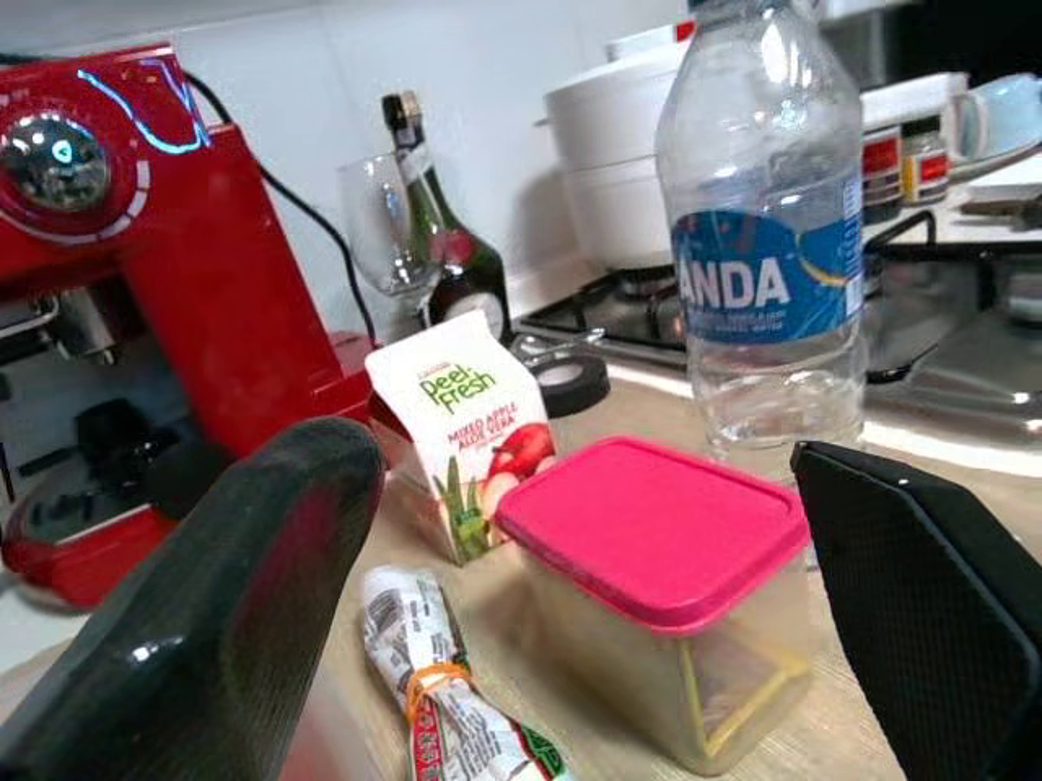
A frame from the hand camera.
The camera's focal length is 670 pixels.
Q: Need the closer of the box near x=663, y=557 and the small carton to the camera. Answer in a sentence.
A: In this photo, of the box near x=663, y=557 and the small carton, the one closer to the camera is the box.
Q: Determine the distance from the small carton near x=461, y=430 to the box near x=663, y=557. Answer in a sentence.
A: The actual distance between the small carton near x=461, y=430 and the box near x=663, y=557 is close to 141 mm.
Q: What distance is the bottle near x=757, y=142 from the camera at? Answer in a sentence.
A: The bottle near x=757, y=142 appears at a camera distance of 194 mm.
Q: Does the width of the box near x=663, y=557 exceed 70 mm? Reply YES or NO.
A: YES
